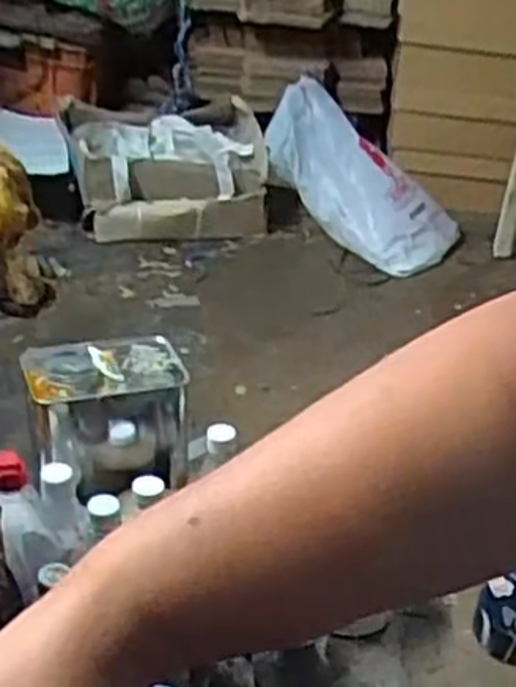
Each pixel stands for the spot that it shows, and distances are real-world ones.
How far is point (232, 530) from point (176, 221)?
57.40 inches

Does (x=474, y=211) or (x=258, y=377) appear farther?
(x=474, y=211)

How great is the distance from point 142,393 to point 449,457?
66.9 centimetres

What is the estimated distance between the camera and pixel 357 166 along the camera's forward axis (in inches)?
67.77

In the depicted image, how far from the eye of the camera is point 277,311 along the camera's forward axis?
5.209 ft

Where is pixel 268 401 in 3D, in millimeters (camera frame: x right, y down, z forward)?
(15, 86, 1384)

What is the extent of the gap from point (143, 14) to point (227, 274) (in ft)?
1.752

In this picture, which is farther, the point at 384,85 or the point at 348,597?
the point at 384,85

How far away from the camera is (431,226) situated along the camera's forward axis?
176.3cm

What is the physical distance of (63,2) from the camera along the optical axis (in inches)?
72.08

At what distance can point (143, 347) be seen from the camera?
3.315ft

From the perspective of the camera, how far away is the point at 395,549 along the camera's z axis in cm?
31.6

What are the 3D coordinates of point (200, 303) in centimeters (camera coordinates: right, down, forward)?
(-9.4, -6.3, 158.2)

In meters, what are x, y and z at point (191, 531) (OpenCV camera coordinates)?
(-0.022, 0.063, 0.307)

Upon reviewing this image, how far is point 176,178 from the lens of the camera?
68.75 inches

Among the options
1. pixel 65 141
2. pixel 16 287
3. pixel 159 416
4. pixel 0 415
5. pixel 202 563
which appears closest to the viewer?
pixel 202 563

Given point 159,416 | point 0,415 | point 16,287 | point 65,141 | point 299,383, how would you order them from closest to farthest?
point 16,287
point 159,416
point 0,415
point 299,383
point 65,141

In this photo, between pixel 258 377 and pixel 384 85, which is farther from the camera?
pixel 384 85

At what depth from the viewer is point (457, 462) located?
308 millimetres

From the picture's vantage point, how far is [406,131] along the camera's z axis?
6.206 feet

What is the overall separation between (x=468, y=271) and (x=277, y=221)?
0.366 m

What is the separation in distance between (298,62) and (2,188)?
1382mm

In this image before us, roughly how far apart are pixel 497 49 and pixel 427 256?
40.6 centimetres
